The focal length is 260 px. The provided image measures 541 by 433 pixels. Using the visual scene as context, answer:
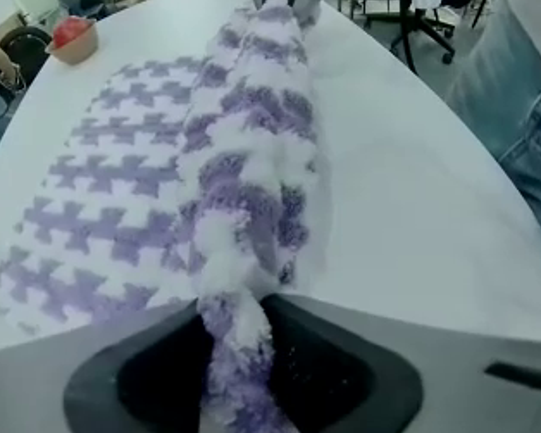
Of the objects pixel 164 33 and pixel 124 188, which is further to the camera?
pixel 164 33

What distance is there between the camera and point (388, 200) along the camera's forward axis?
7.29 inches

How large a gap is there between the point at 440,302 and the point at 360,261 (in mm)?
57

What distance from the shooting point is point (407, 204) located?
182 millimetres

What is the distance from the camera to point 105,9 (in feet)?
9.554

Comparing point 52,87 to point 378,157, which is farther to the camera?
point 52,87

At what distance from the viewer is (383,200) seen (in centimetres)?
18.5

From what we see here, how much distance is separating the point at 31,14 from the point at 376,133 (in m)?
4.434

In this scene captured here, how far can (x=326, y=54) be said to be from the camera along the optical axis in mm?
273

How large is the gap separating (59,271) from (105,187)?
0.085 m

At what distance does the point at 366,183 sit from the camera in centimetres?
19.3

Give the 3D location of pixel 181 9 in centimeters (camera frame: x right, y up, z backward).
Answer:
(-17.0, 41.2, -40.0)

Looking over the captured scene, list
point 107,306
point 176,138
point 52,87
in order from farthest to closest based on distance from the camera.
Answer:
point 52,87, point 176,138, point 107,306

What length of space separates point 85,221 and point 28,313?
9.4 cm

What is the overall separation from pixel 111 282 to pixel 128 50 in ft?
1.271

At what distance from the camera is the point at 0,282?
17.4 cm

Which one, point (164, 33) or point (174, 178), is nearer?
point (174, 178)

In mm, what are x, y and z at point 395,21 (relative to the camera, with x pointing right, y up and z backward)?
(1096, 1546, -1715)

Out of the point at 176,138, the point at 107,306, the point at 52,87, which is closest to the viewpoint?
the point at 107,306

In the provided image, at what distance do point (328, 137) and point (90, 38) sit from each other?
474mm

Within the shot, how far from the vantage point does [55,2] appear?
2.279 meters

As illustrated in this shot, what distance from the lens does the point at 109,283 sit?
0.558 feet

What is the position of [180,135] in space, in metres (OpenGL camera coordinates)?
(-0.085, 0.075, -0.227)
